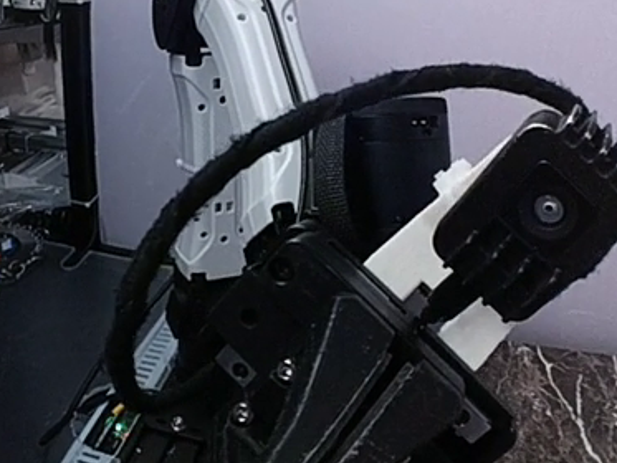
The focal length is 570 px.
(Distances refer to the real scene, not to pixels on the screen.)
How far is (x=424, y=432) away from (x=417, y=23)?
0.557 metres

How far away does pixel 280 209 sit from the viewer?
319 mm

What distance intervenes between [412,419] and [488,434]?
0.046 metres

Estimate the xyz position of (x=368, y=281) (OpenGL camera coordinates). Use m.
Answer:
(0.018, -0.015, -0.171)

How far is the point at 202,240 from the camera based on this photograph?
1.547 feet

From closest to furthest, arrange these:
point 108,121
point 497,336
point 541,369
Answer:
point 497,336 < point 541,369 < point 108,121

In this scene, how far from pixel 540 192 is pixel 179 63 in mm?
353

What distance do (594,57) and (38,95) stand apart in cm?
120.5

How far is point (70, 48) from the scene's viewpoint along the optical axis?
2.125ft

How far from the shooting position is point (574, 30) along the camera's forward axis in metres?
0.583

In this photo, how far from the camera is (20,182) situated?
0.839m

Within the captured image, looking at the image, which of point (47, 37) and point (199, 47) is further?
point (47, 37)

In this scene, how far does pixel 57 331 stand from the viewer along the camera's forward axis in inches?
24.15

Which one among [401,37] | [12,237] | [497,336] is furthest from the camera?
[12,237]

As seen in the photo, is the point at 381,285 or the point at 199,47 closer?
the point at 381,285

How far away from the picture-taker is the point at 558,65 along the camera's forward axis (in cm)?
60.4

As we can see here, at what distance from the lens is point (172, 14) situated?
377 millimetres

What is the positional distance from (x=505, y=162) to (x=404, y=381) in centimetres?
6.1

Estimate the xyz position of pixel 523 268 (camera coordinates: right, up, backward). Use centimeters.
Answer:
(5.4, -0.9, -13.5)

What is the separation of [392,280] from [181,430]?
401mm

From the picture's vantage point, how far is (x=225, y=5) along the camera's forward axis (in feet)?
1.148

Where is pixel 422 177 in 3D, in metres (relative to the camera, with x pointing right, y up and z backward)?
(0.049, 0.023, -0.238)

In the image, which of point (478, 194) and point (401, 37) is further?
point (401, 37)
